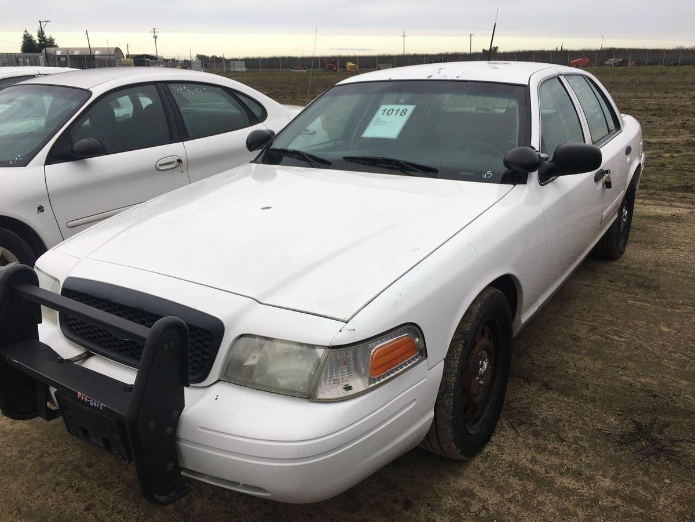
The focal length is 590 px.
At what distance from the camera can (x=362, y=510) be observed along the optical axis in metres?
2.34

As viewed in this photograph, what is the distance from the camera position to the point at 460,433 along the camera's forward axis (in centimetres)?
239

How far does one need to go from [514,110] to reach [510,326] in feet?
4.01

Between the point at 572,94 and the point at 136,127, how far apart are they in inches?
125

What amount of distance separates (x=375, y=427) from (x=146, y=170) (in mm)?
3271

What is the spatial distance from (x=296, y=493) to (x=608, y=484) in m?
1.39

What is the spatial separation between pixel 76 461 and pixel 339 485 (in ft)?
4.71

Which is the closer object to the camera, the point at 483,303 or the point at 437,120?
the point at 483,303

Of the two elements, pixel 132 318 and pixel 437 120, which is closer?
pixel 132 318

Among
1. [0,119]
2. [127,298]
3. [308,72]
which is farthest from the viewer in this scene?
[308,72]

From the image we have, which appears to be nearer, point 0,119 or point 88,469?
point 88,469

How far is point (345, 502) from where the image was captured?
239 cm

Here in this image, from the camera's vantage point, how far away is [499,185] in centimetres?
284

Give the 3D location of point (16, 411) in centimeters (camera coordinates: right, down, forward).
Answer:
(-123, 56, 221)

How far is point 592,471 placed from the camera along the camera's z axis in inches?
99.7

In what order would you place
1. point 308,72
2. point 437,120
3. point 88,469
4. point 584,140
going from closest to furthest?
point 88,469
point 437,120
point 584,140
point 308,72

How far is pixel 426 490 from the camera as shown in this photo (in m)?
2.44

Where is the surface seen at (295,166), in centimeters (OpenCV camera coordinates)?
(-29, -54, 336)

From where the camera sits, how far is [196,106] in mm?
5047

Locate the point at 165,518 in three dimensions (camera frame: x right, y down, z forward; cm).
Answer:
(-71, 100, 232)

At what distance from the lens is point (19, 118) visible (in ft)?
14.7

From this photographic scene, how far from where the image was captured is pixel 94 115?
436cm

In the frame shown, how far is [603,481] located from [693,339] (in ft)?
5.72
